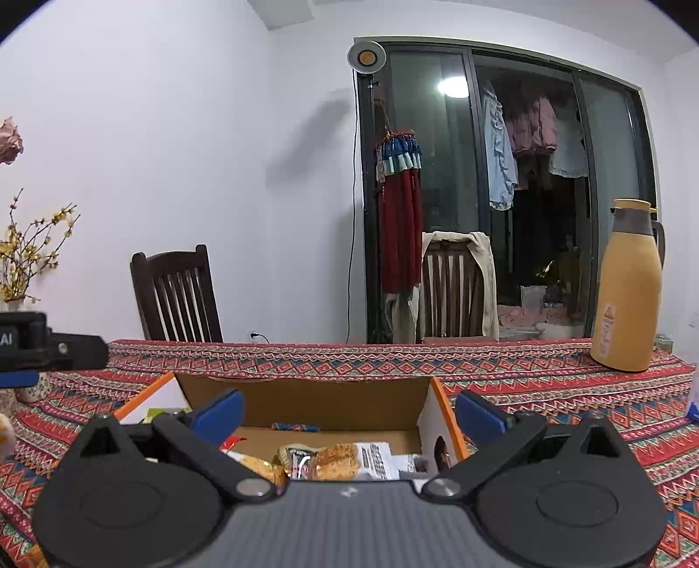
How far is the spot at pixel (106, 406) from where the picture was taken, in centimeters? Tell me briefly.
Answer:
The spot at pixel (106, 406) has a depth from the camera of 40 centimeters.
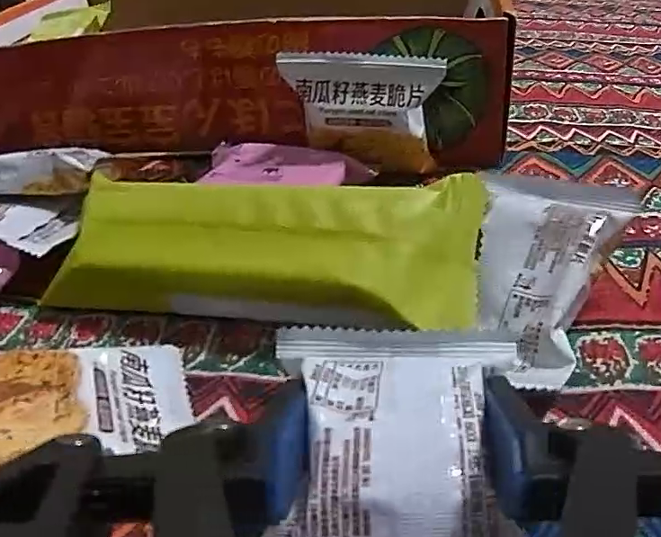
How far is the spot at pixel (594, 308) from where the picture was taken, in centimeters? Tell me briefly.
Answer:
The spot at pixel (594, 308) has a depth from the camera of 20 centimeters.
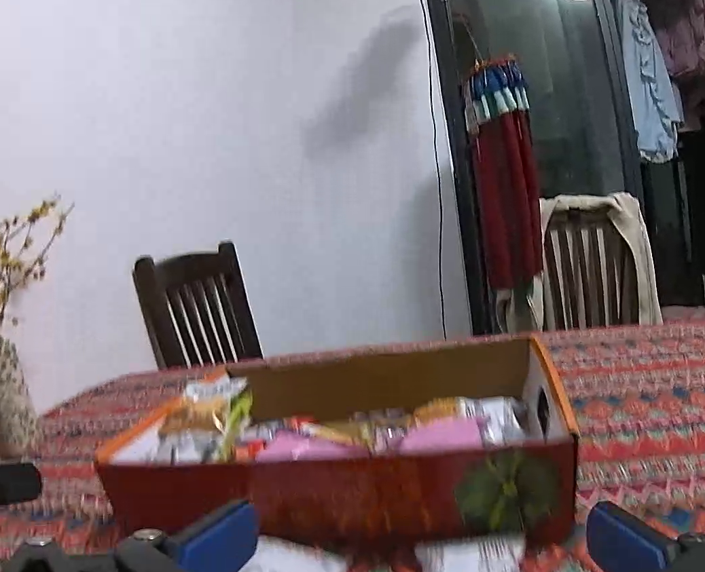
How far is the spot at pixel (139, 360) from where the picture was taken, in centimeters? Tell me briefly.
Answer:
The spot at pixel (139, 360) has a depth from the camera of 105 centimeters.
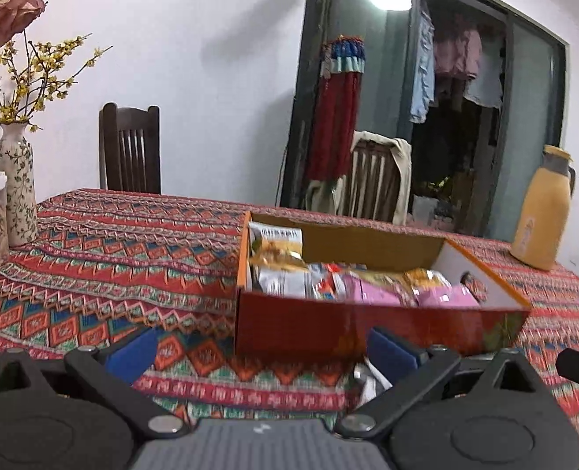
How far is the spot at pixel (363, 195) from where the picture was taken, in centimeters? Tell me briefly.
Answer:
The spot at pixel (363, 195) has a depth from the camera of 178 centimeters.
